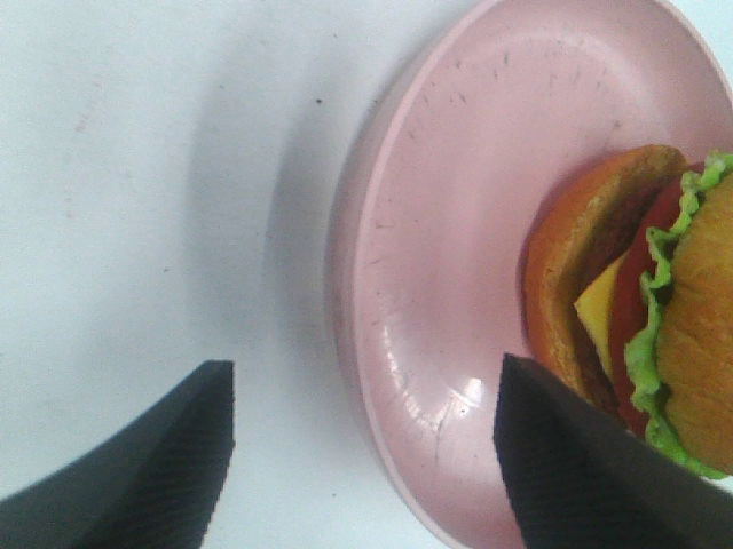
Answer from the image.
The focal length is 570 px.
remaining end effector advance to the burger located at (653, 309) (cm)	5
remaining end effector advance to the pink plate located at (458, 195) (cm)	10
the pink plate located at (458, 195) L/R of the gripper	right
